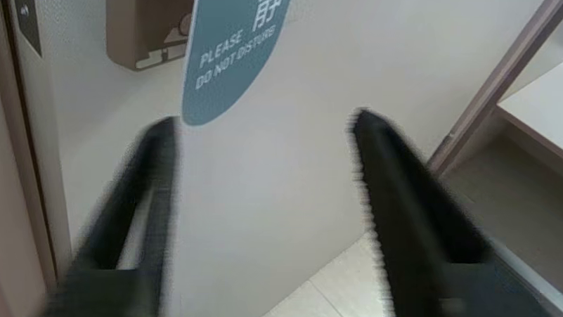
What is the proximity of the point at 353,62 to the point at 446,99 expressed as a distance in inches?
17.84

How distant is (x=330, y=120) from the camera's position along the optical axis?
0.545 meters

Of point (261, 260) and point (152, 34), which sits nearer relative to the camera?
point (152, 34)

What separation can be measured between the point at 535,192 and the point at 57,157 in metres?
1.471

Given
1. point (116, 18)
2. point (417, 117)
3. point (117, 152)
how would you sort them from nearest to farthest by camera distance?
point (116, 18) < point (117, 152) < point (417, 117)

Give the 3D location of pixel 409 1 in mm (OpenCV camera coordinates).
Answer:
(130, -162, 485)

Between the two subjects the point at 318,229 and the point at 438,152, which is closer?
the point at 318,229

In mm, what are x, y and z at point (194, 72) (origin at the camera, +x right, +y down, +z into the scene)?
(-36, -35, 185)

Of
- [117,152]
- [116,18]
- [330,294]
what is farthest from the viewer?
[330,294]

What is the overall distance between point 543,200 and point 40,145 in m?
1.480

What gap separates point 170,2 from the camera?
0.752ft

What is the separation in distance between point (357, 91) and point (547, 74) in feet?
2.979

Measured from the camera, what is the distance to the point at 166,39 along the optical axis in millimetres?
247

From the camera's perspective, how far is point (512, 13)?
0.800m

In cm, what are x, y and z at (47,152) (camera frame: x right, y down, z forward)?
(-14.8, -0.4, 27.5)

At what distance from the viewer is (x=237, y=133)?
0.410 m

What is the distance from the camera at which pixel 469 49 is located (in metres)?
0.762

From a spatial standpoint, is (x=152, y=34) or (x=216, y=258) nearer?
(x=152, y=34)

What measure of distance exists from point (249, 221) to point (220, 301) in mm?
216

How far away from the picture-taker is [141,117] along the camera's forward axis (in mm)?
298

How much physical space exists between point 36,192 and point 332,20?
0.907ft

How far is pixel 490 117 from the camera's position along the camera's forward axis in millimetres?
1152

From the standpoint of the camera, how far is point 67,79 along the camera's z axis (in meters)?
0.238
